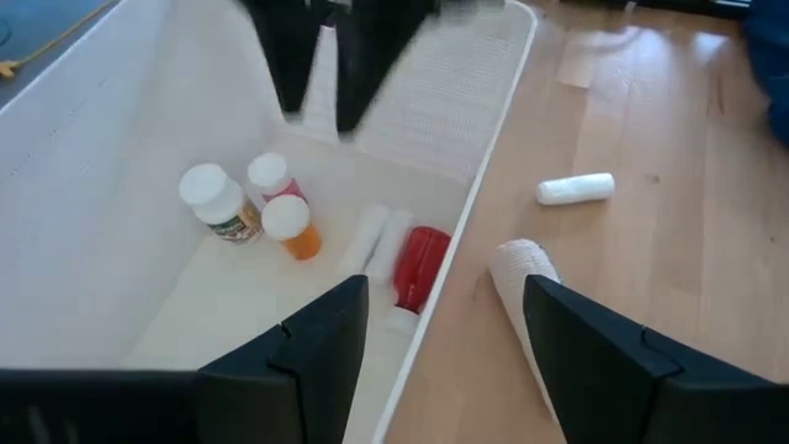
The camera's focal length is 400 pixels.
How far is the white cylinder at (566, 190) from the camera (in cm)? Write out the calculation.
True size ≈ 8.6 cm
Edges: (536, 194), (615, 184)
Size in pixels = sqrt((615 - 536)^2 + (194 - 184)^2) = 80 px
Distance = focal length * true size / size in pixels = 400 * 8.6 / 80 = 43.0 cm
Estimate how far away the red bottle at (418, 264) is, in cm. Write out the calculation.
True size ≈ 10.7 cm
Edges: (394, 327), (432, 228)
Size in pixels = sqrt((432 - 394)^2 + (327 - 228)^2) = 106 px
Distance = focal length * true size / size in pixels = 400 * 10.7 / 106 = 40.4 cm
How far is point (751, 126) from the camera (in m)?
0.489
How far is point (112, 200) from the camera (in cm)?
33.4
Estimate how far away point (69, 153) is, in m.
0.288
